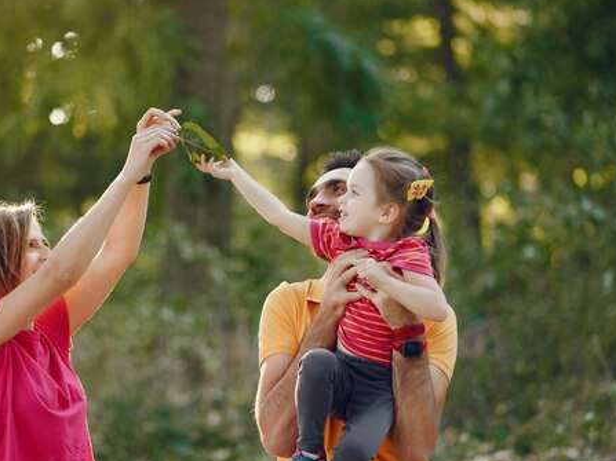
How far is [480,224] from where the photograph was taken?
14.1 m

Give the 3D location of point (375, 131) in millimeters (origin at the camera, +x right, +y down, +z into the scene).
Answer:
(772, -1135, 13434)

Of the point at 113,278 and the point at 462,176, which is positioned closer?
the point at 113,278

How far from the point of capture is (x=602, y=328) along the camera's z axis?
758cm

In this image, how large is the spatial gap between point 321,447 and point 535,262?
6122mm

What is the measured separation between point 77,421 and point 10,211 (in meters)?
0.64

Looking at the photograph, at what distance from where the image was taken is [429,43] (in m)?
19.9

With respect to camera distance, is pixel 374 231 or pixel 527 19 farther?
pixel 527 19

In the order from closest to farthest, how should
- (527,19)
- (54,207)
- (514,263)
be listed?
(514,263) < (527,19) < (54,207)

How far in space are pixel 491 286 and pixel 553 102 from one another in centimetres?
213

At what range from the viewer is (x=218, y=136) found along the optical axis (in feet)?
34.8

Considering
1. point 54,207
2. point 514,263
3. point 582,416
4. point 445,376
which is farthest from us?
point 54,207

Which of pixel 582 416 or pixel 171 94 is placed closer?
pixel 582 416

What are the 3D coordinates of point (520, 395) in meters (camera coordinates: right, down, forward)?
(1.61, 1.26, 8.92)

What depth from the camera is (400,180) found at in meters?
3.39

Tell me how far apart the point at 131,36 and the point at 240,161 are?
29.2ft

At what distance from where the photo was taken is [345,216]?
3.47m

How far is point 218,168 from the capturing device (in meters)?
3.68

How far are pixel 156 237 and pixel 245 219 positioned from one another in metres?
2.74

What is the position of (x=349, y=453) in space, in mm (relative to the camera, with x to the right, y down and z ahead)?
(113, 608, 3182)

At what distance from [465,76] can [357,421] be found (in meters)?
15.4

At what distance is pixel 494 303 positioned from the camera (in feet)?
33.4

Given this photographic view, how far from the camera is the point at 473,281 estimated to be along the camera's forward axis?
10367mm
